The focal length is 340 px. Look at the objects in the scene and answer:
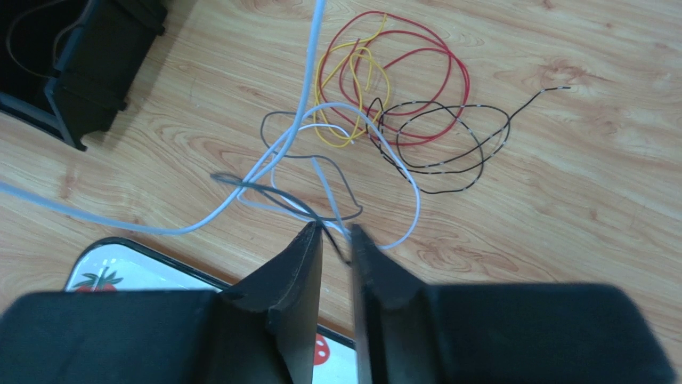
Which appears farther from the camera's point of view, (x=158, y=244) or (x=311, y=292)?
(x=158, y=244)

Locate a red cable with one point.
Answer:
(465, 76)

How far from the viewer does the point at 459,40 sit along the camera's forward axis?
0.32 meters

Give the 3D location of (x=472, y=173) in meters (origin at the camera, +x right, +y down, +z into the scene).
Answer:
(0.120, -0.016, 0.302)

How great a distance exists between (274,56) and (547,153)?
27.0cm

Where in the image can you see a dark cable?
[506,128]

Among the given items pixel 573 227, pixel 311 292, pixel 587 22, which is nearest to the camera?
pixel 311 292

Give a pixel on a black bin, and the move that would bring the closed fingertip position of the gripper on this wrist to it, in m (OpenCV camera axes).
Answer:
[88, 56], offset (-0.217, -0.135, 0.149)

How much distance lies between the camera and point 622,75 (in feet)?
0.97

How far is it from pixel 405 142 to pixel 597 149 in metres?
0.16

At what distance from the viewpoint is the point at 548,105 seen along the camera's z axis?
0.984 ft

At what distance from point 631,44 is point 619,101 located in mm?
52

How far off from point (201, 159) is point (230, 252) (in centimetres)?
9.7

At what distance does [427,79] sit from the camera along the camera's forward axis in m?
0.32

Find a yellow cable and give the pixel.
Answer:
(340, 142)

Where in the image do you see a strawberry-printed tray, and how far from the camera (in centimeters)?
[104, 264], 33.0 centimeters

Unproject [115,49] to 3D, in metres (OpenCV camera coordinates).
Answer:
(-0.210, -0.134, 0.323)

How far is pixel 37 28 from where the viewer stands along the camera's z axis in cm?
34.9

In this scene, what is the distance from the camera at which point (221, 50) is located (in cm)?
35.2

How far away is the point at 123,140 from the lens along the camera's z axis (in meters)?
0.35

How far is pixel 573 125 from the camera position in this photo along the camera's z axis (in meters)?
0.29

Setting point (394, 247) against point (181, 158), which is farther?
point (181, 158)
